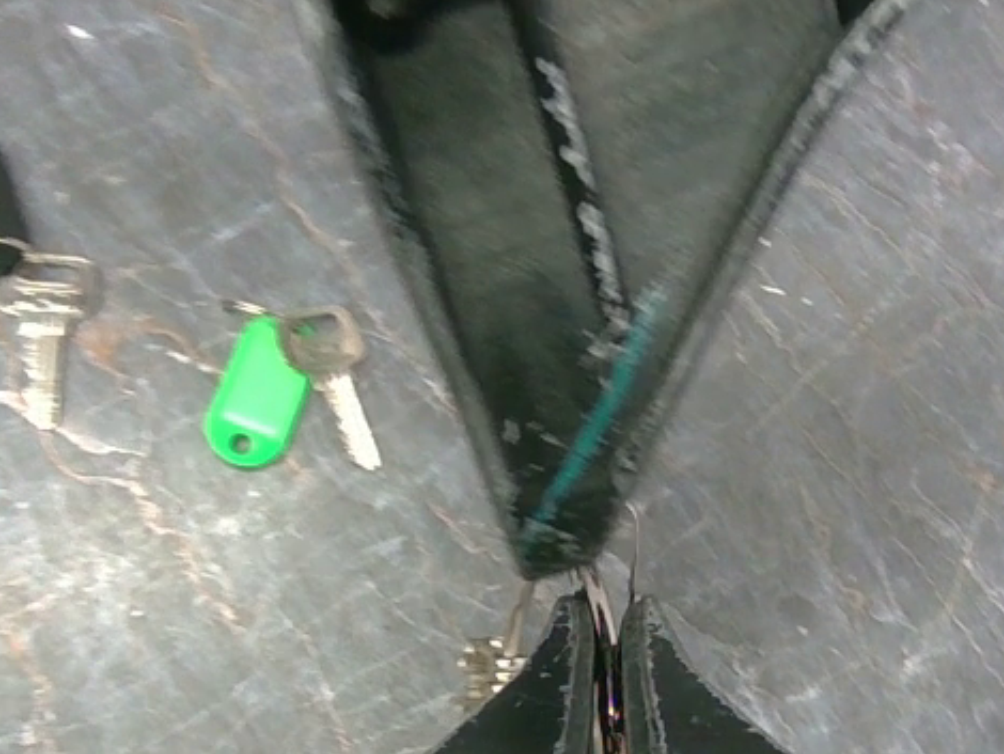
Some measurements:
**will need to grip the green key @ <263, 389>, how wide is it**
2.3 centimetres

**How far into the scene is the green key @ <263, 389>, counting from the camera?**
26.6 centimetres

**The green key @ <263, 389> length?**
3.8 centimetres

